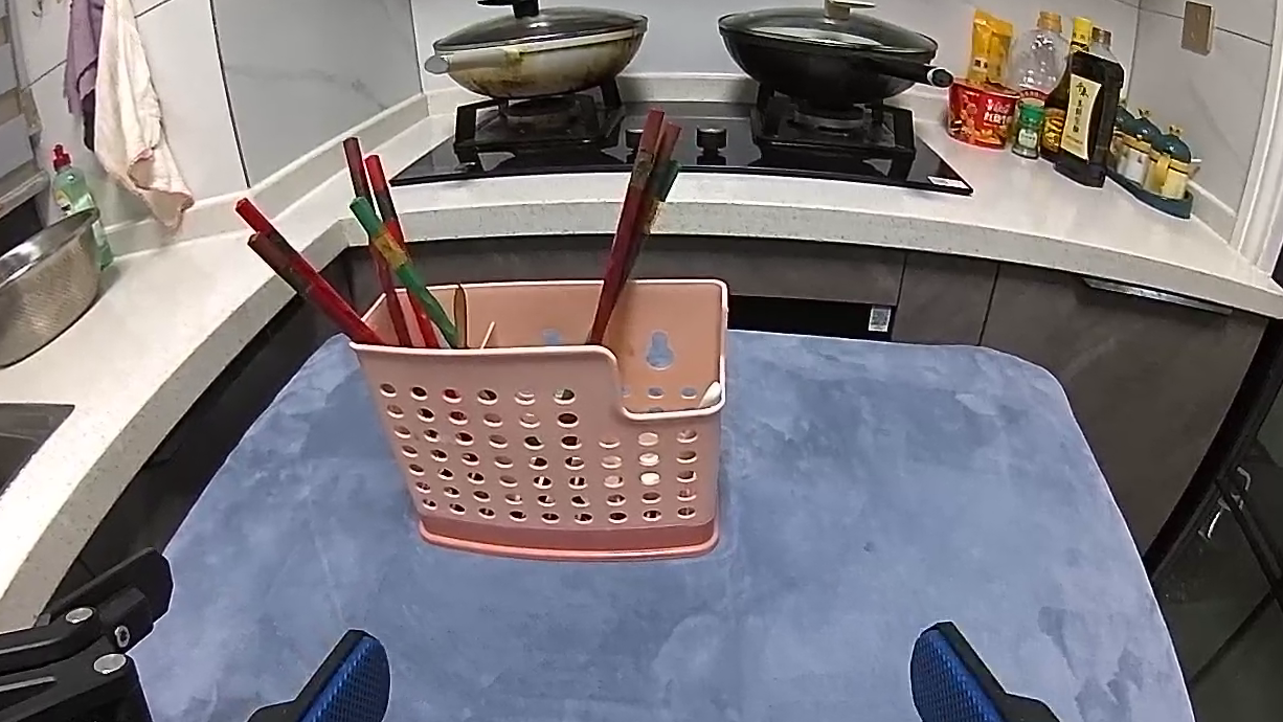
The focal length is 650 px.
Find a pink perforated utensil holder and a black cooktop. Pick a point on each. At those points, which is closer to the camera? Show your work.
Pink perforated utensil holder: pixel (545, 445), depth ≈ 32.2 cm
Black cooktop: pixel (720, 133), depth ≈ 74.1 cm
Compare the depths: 32.2 < 74.1
Answer: pink perforated utensil holder
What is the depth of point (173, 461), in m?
0.470
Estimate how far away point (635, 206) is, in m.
0.291
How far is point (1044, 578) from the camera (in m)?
0.348
